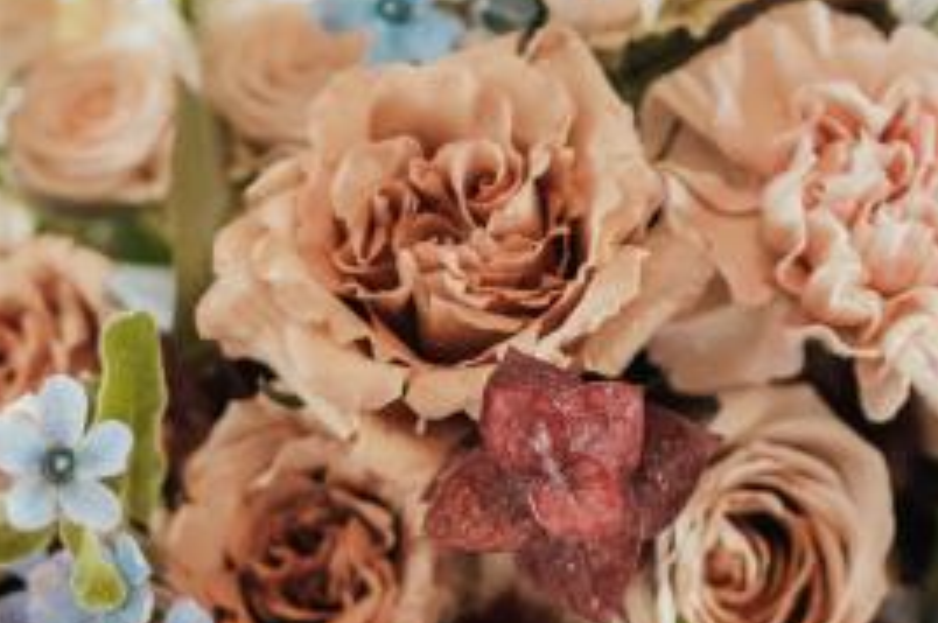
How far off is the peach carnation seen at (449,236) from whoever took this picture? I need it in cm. Maybe 59.7cm.
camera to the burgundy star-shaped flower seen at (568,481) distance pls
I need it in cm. That's 57.6cm.
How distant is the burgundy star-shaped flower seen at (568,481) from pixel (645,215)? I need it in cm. Estimated: 4.9cm.
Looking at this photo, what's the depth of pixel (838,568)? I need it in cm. Approximately 61.1cm.
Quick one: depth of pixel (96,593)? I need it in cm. It's roughly 58.3cm from the lens.
